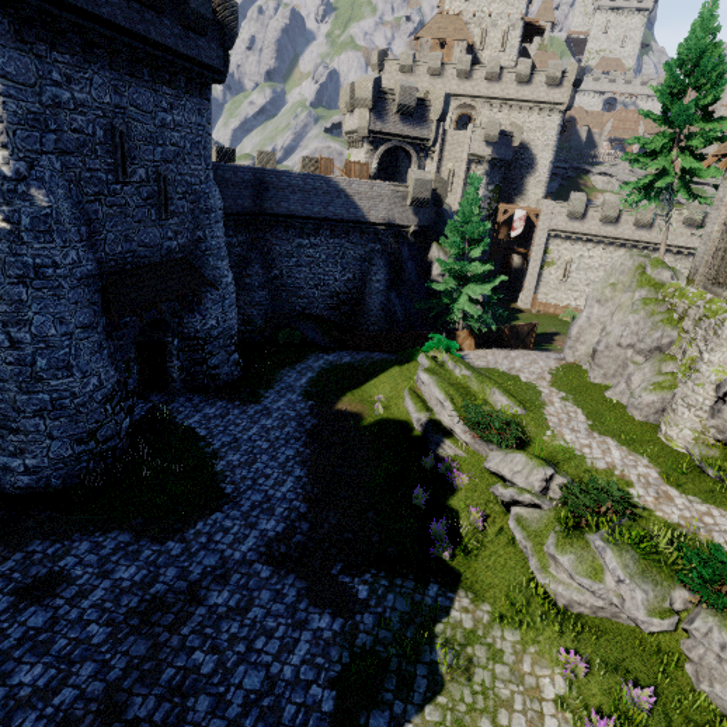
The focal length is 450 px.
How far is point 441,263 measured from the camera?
2705 centimetres

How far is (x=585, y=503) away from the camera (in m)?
13.3

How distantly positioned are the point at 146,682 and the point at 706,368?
19008 mm

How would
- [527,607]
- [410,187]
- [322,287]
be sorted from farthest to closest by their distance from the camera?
[322,287] → [410,187] → [527,607]

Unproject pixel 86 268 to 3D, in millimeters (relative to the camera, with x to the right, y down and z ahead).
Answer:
(-8910, -3112, 14712)

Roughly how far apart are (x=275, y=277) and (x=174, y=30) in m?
15.1

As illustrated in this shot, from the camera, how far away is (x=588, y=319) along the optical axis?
2446cm

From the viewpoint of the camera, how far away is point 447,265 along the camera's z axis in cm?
2644

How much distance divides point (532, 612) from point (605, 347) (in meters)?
13.8

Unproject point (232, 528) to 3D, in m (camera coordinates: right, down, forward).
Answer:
(-4.02, 5.04, 14.45)

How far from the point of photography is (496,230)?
4441 centimetres

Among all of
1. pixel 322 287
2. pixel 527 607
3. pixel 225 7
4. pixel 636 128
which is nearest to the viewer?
pixel 527 607

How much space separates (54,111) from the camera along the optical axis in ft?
42.9

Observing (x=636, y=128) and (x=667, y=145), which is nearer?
(x=667, y=145)

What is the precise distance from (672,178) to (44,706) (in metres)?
30.8

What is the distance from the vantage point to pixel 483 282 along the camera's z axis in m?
27.2

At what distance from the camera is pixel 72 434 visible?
15376mm

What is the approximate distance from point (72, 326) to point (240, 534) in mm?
8334

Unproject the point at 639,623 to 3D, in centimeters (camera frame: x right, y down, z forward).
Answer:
(631, 589, 1038)

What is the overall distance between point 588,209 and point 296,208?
28.9 m

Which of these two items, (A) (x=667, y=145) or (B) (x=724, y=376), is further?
(A) (x=667, y=145)

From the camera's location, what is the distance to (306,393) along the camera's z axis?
2319 cm
